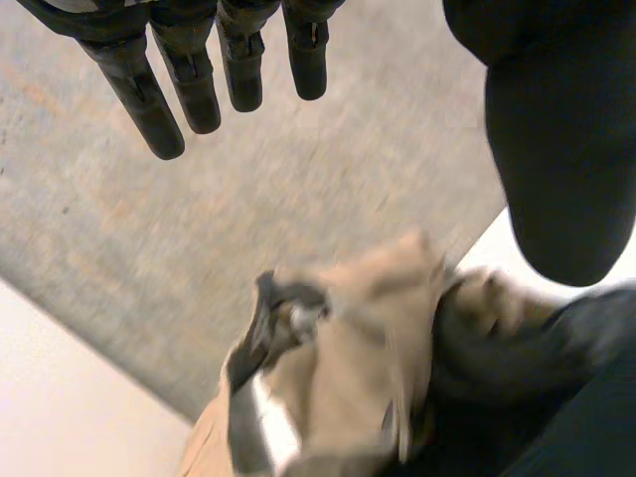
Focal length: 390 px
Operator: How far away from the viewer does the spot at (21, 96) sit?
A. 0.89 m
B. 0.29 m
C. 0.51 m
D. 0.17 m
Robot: C.
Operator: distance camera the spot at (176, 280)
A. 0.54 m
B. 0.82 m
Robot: A.
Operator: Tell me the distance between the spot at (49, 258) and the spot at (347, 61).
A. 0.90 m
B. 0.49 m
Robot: B.
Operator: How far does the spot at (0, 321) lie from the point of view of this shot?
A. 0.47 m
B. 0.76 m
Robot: A.
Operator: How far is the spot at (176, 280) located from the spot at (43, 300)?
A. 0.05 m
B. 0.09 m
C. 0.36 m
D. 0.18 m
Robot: D.
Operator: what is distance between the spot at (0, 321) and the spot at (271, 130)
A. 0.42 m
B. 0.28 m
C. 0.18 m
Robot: A.
